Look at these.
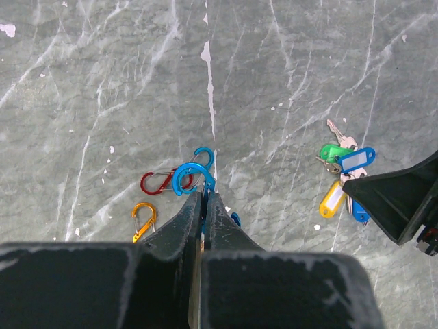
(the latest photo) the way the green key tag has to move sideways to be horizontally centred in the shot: left.
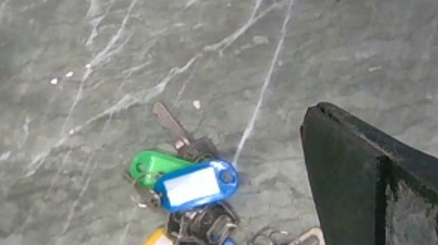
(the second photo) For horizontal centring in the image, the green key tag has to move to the right.
